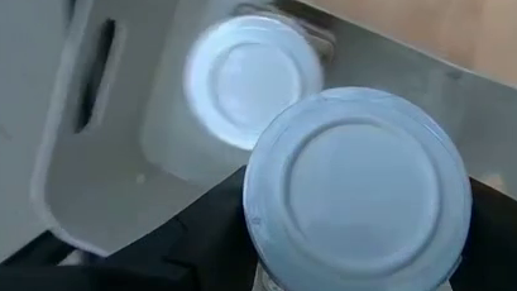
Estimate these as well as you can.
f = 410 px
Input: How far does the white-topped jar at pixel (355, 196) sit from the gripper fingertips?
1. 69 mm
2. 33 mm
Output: 2. 33 mm
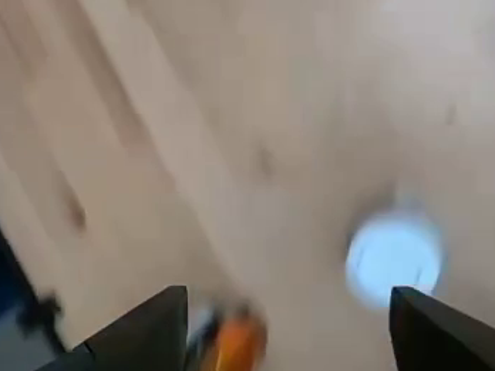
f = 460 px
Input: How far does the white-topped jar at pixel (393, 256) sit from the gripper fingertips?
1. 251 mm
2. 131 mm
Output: 2. 131 mm
